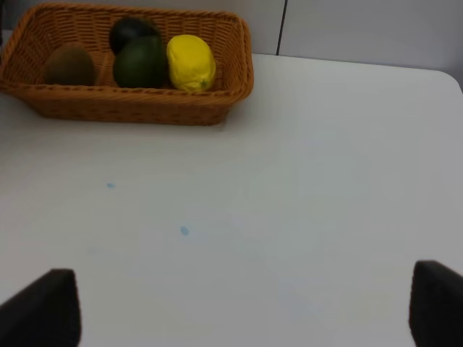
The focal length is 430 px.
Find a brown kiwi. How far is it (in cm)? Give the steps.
Pixel: (69, 66)
Edge pixels: (45, 63), (93, 64)
Size in pixels = sqrt((93 - 45)^2 + (64 - 63)^2) = 48 px
Real size: about 5.7 cm
Depth = focal length * real size / size in pixels = 430 * 5.7 / 48 = 51.1 cm
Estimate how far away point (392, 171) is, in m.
0.533
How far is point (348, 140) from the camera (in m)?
0.566
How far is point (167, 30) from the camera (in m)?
0.633
